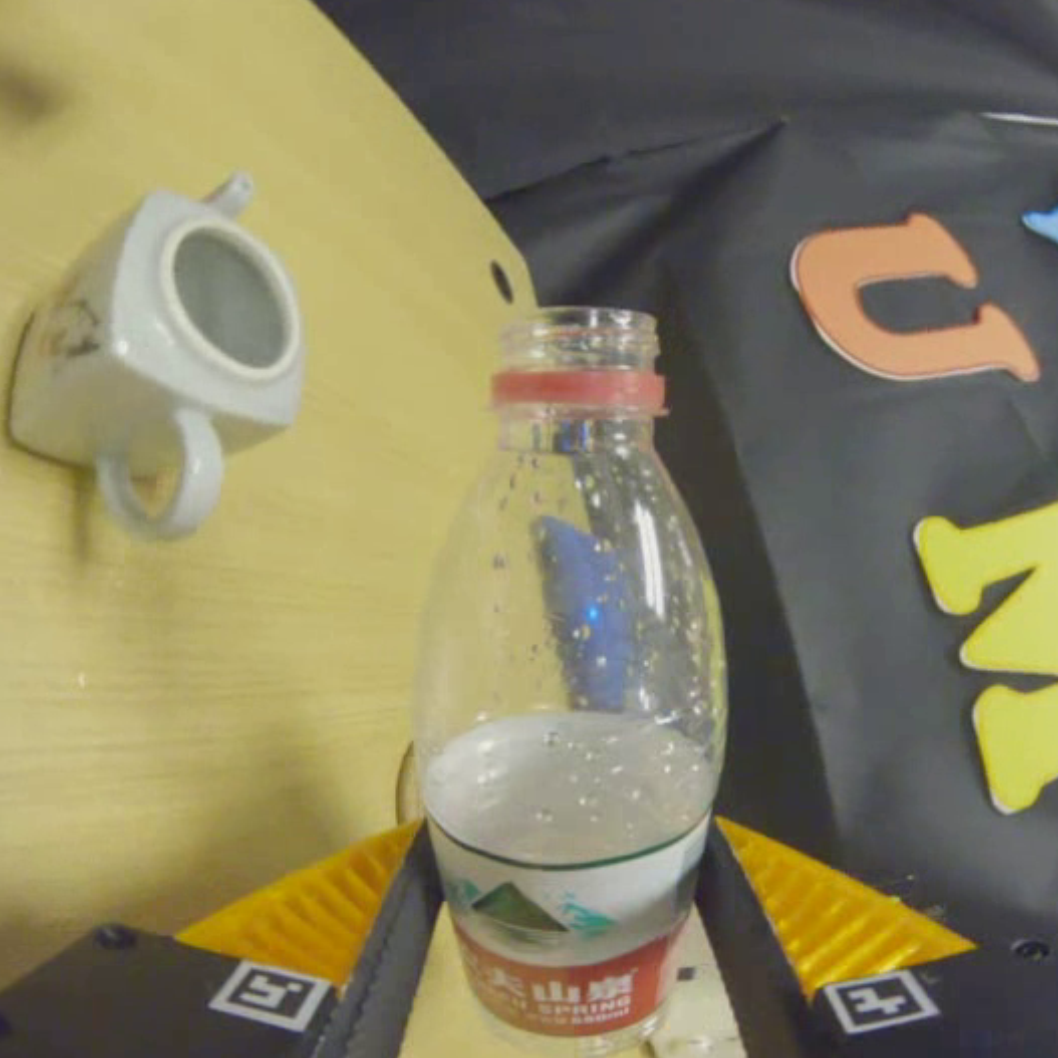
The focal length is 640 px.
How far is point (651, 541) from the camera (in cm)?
10.5
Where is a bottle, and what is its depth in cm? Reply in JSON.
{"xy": [569, 669], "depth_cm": 9.8}
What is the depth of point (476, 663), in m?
0.102
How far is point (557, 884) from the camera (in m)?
0.099
